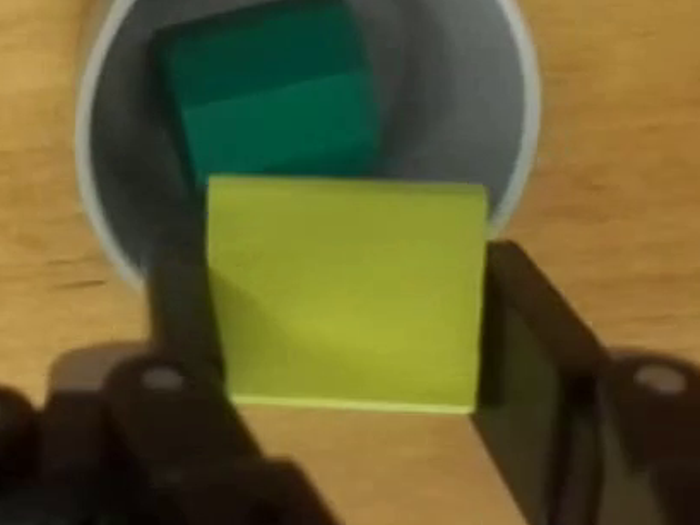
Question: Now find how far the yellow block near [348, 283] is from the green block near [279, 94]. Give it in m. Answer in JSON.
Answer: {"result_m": 0.089}

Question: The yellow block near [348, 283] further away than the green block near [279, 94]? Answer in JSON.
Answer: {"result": false}

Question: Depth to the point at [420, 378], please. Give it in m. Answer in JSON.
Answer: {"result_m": 0.162}

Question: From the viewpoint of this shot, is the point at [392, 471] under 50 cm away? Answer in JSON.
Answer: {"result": true}

